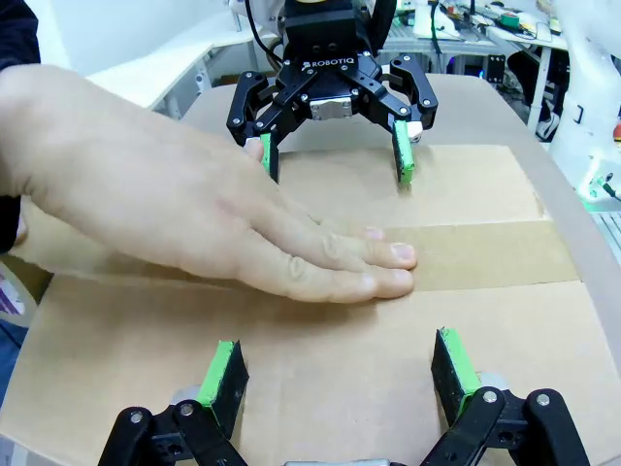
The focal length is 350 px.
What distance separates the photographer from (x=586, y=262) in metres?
0.289

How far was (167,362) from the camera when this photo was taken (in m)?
0.159

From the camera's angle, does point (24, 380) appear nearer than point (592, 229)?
Yes

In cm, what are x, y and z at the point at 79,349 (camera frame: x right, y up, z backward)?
(-13.3, -6.4, -16.5)

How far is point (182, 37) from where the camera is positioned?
1.707 m

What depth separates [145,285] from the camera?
0.196 metres

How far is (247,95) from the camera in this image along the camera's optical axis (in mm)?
253

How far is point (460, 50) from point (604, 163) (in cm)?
112.0

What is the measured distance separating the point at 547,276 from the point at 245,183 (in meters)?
0.172

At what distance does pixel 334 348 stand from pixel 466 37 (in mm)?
1718

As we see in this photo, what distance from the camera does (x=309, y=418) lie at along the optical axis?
0.135m

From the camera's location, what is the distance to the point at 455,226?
205 millimetres

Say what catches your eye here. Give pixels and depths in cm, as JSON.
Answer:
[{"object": "tape strip", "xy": [485, 254], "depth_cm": 18.6}]

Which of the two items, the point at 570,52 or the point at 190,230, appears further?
the point at 570,52

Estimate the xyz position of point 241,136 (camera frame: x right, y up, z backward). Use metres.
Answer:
(-0.051, 0.075, -0.247)

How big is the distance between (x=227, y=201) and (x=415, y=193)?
0.136 m

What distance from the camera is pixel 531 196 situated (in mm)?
217

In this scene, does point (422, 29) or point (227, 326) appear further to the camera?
point (422, 29)
